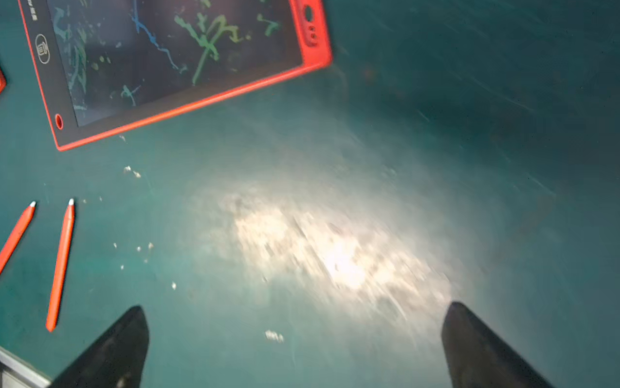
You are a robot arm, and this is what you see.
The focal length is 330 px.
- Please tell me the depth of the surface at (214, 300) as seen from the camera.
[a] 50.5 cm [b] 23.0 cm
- [b]
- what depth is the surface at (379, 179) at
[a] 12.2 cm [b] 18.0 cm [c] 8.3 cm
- [b]
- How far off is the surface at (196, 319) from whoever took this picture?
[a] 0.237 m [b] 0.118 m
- [a]
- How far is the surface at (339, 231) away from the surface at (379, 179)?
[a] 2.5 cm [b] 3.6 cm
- [b]
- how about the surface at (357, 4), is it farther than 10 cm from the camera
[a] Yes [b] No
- [a]
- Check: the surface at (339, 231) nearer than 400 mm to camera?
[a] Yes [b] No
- [a]
